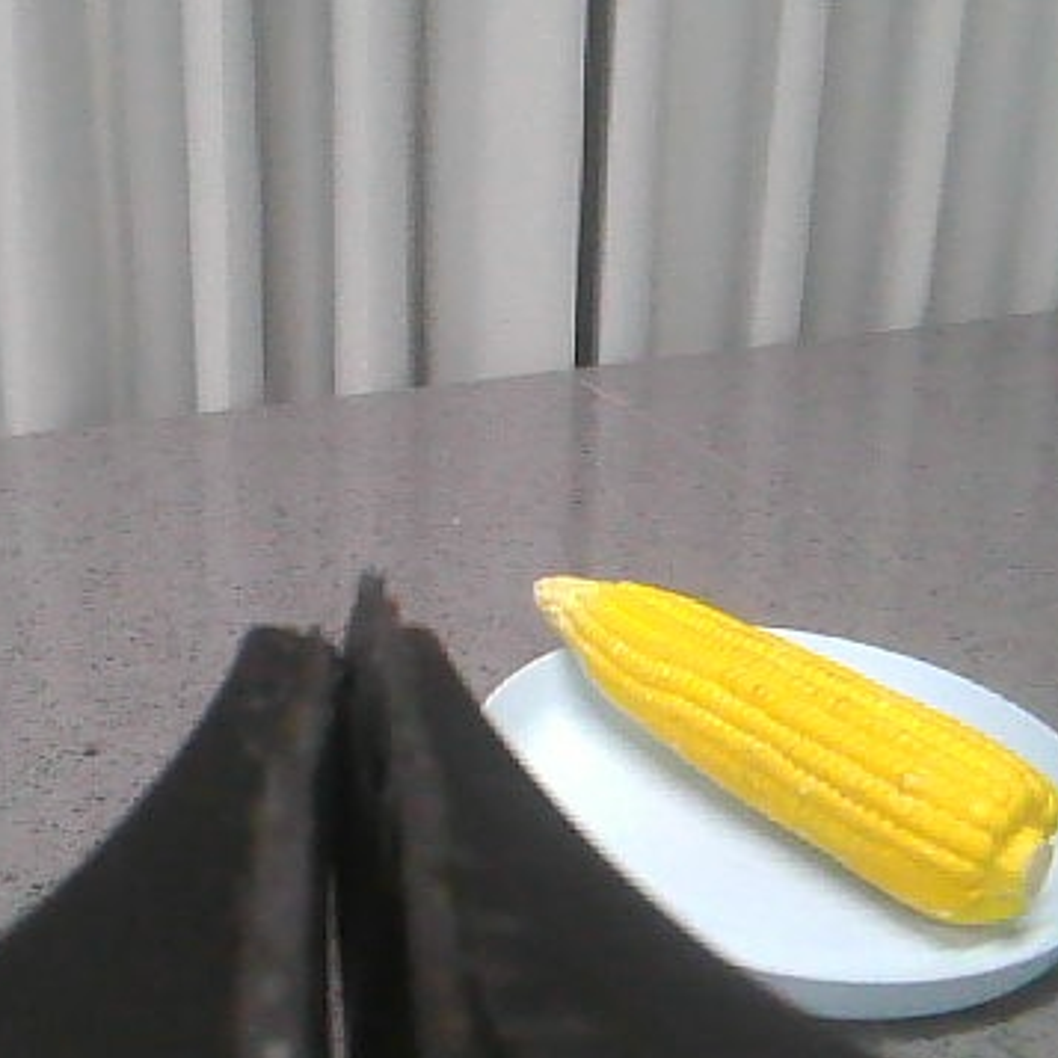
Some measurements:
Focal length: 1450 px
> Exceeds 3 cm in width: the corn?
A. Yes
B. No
A
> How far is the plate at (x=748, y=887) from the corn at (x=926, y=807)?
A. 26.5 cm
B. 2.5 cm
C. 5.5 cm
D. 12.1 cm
C
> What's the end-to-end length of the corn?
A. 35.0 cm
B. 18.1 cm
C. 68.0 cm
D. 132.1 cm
B
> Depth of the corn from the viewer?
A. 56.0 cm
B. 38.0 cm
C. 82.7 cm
B
